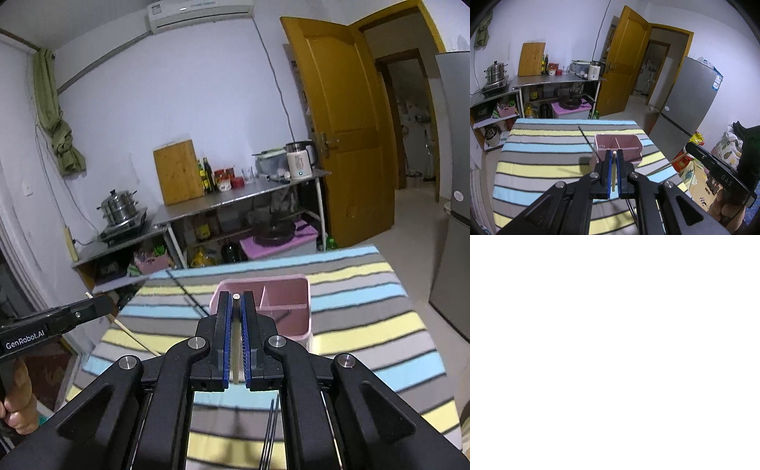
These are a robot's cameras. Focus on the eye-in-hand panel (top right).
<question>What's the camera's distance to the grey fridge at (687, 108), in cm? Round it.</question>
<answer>102 cm from the camera.</answer>
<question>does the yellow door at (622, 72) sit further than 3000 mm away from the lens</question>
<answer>No.</answer>
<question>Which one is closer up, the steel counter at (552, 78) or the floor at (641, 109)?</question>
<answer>The steel counter is in front.</answer>
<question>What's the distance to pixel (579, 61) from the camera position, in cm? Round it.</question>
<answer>It's about 129 cm away.</answer>
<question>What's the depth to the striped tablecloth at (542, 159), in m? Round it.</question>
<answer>Depth: 0.33 m.</answer>
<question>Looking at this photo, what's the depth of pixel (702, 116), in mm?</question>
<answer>912 mm or so.</answer>
